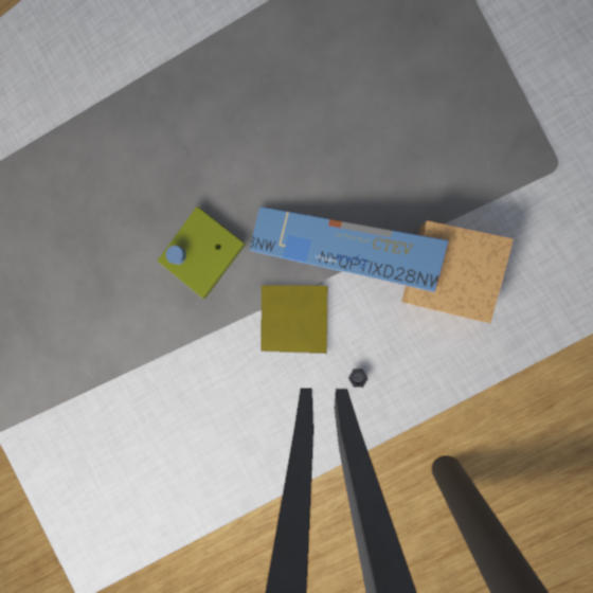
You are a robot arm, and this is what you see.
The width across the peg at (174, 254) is 17 millimeters.
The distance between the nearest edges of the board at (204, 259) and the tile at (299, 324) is 37 millimeters.
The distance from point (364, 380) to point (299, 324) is 80 millimeters.
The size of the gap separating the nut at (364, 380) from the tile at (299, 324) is 28 millimeters.
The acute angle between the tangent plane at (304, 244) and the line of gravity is 80°.
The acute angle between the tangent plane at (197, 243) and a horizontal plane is 0°.
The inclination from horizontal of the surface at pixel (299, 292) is 0°.
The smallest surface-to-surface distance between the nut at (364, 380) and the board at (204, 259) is 155 millimeters.
